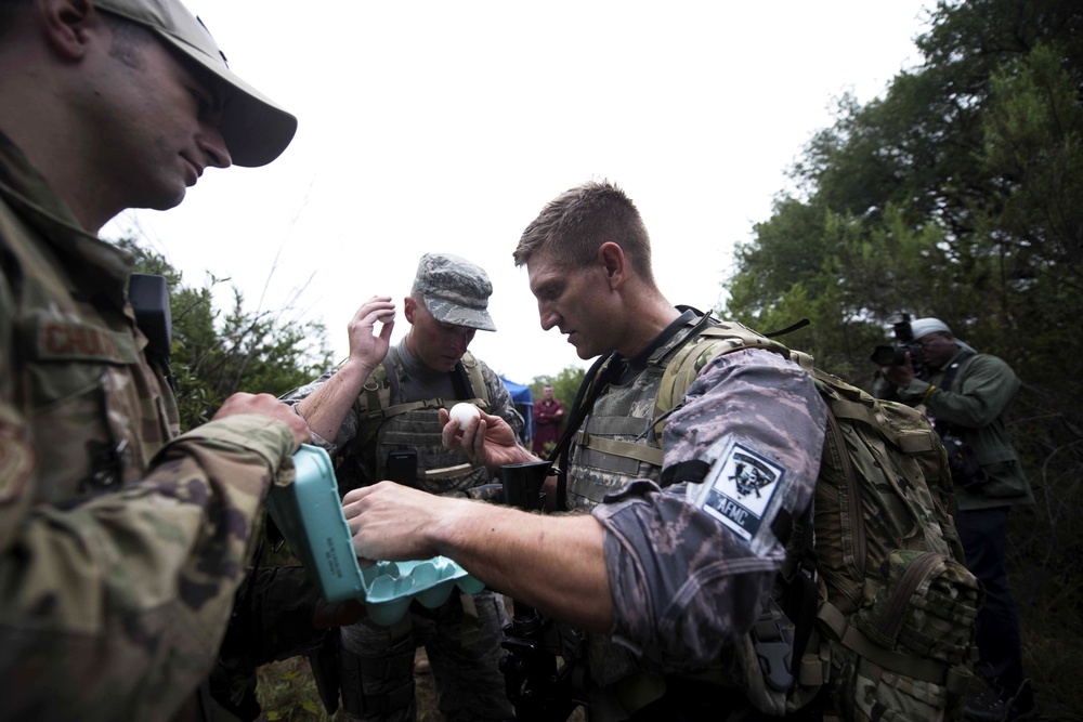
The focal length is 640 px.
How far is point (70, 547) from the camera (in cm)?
50.5
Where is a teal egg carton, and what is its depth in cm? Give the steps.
Pixel: (336, 548)
Opposite edges: (273, 485), (435, 606)
Apparent size = √((435 − 273)² + (606 − 485)²) = 202 px
Physical size ≈ 23.6 cm
Distance from the camera = focal length × physical size ÷ apparent size = 640 × 23.6 ÷ 202 = 74.8 cm
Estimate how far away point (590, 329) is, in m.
1.066
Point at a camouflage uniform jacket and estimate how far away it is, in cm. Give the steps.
Pixel: (686, 525)
Opposite edges: (647, 671), (757, 350)
Apparent size = √((757 − 647)² + (671 − 350)²) = 339 px
Physical size ≈ 37.9 cm
Distance from the camera = focal length × physical size ÷ apparent size = 640 × 37.9 ÷ 339 = 71.6 cm
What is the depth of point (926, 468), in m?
0.973
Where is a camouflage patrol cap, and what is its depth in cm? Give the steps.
Pixel: (455, 290)
Opposite edges: (420, 260), (495, 328)
Apparent size = √((495 − 420)² + (328 − 260)²) = 101 px
Physical size ≈ 23.1 cm
Distance from the camera = focal length × physical size ÷ apparent size = 640 × 23.1 ÷ 101 = 146.4 cm
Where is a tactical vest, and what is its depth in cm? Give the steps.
Pixel: (410, 432)
Opposite edges: (346, 445), (488, 409)
Apparent size = √((488 − 346)² + (445 − 409)²) = 146 px
Physical size ≈ 32.5 cm
Distance from the camera = focal length × physical size ÷ apparent size = 640 × 32.5 ÷ 146 = 142.5 cm
